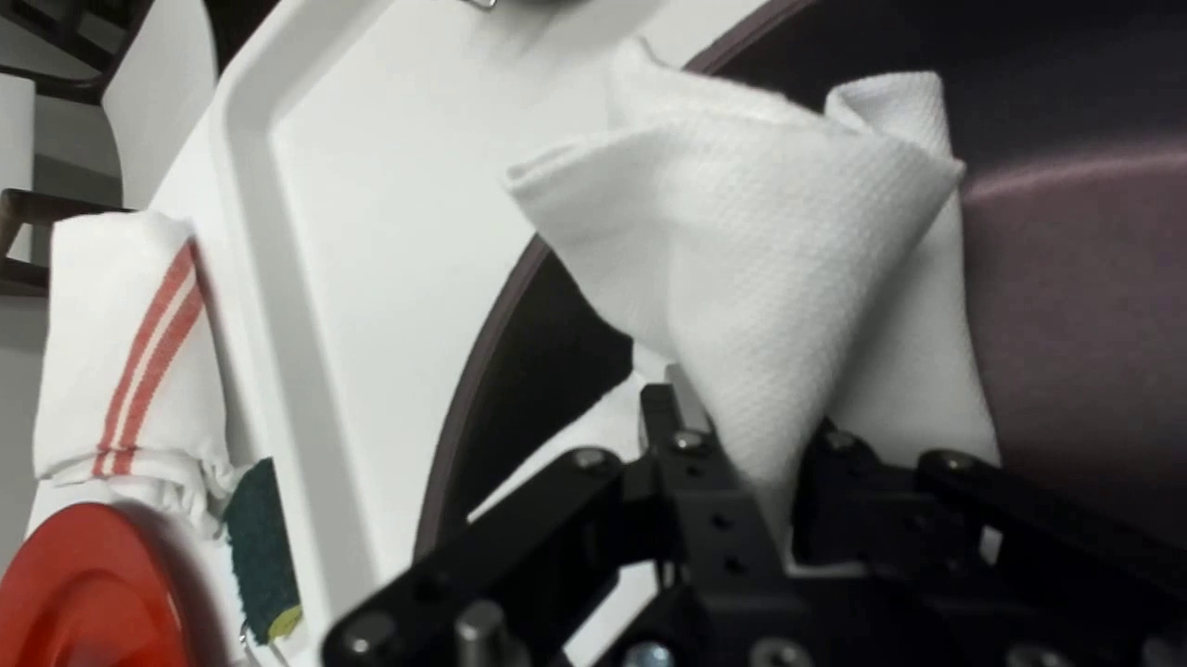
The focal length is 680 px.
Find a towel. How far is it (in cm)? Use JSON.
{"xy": [130, 427], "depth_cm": 32.0}
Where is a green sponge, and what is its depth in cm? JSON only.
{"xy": [261, 557], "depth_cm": 28.6}
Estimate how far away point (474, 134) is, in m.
0.28
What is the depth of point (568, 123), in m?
0.25
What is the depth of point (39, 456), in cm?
34.7
